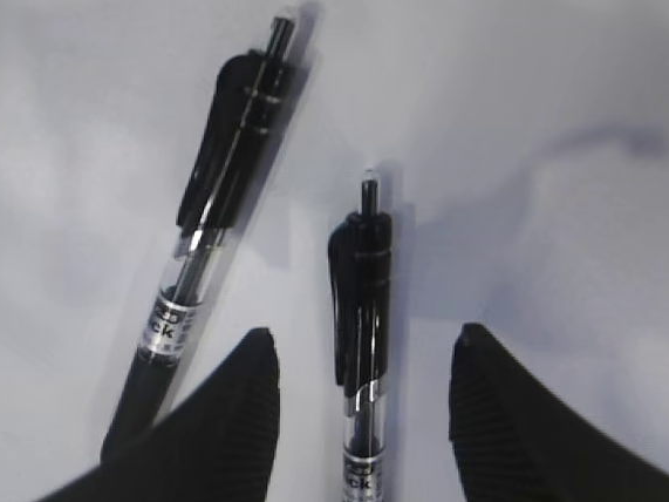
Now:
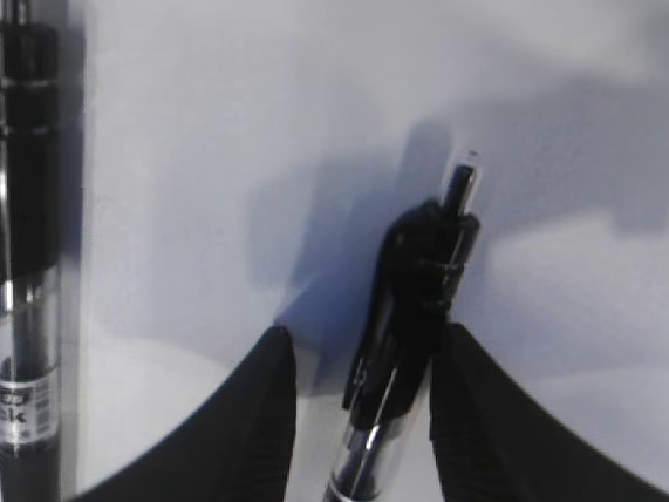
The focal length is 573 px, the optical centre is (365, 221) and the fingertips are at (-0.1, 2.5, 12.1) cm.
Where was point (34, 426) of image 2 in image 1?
[175, 343]
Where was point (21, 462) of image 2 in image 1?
[151, 369]
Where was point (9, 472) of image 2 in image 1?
[138, 374]
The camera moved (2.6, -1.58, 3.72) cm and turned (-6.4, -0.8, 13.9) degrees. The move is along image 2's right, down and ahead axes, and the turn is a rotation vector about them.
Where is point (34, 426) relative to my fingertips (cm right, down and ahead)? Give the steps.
Same point in image 1: (175, 343)
Lens distortion: small
Corrected for the turn = (175, 343) rotated by (6.4, 0.8, -13.9) degrees = (214, 317)
Parallax in x = 214 - 34 = 180 px
Pixels from centre = 214 - 365 = -151 px
Depth = (focal length * move right - pixels from centre * move ahead) / parallax = (573 * 2.6 - (-151) * 3.72) / 180 = (1489.8 - (-561.72)) / 180 = 2051.52 / 180 = 11.4 cm
Right of the camera = (x - centre x) * depth / focal length = (34 - 365) * 11.4 / 573 = -6.6 cm
Down from the camera = (y - centre y) * depth / focal length = (426 - 221) * 11.4 / 573 = 4.1 cm
From the fingertips = (right, down, depth) - fingertips = (-6.6, 4.1, 11.4) - (-0.1, 2.5, 12.1) = (-6.5, 1.6, -0.7) cm
Would the fingertips close on that exact spot? no
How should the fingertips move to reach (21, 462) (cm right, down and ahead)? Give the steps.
Same point in image 1: (151, 369)
Lens distortion: small
Corrected for the turn = (151, 369) rotated by (6.4, 0.8, -13.9) degrees = (198, 347)
Parallax in x = 198 - 21 = 177 px
Pixels from centre = 198 - 365 = -167 px
Depth = (focal length * move right - pixels from centre * move ahead) / parallax = (573 * 2.6 - (-167) * 3.72) / 177 = (1489.8 - (-621.24)) / 177 = 2111.04 / 177 = 11.9 cm
Right of the camera = (x - centre x) * depth / focal length = (21 - 365) * 11.9 / 573 = -7.1 cm
Down from the camera = (y - centre y) * depth / focal length = (462 - 221) * 11.9 / 573 = 5.0 cm
From the fingertips = (right, down, depth) - fingertips = (-7.1, 5.0, 11.9) - (-0.1, 2.5, 12.1) = (-7.0, 2.5, -0.2) cm
Would the fingertips close on that exact spot? no
